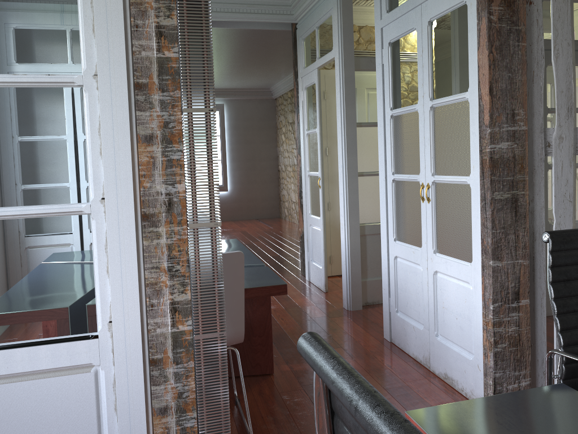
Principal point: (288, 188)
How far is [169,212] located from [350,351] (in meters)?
2.11

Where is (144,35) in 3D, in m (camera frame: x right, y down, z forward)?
(-0.49, -0.52, 1.69)

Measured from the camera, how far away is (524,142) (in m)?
1.99

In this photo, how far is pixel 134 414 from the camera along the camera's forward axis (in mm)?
1749

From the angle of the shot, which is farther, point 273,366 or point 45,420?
point 273,366

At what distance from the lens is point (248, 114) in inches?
455

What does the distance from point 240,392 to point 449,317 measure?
1.26 meters

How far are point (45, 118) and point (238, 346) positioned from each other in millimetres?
1888

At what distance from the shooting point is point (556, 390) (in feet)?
3.87

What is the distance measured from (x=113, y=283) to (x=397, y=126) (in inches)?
86.2

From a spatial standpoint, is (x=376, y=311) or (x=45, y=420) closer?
(x=45, y=420)

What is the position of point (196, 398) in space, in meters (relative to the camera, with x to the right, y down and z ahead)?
(-0.33, 0.75, 1.79)

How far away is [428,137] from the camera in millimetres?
2909

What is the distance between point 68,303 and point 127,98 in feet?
2.39

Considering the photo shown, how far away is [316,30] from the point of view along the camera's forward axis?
15.6 ft

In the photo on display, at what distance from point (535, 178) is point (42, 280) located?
192 centimetres

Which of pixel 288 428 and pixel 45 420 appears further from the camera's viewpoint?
pixel 288 428

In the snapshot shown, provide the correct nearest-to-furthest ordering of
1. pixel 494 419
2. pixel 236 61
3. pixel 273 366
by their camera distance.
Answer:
1. pixel 494 419
2. pixel 273 366
3. pixel 236 61

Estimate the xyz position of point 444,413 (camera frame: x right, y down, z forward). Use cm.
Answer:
(34, 49, 109)

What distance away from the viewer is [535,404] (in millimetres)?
1114

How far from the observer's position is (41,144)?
5.45 ft

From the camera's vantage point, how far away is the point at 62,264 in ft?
5.56

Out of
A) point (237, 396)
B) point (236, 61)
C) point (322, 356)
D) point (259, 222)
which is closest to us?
point (322, 356)
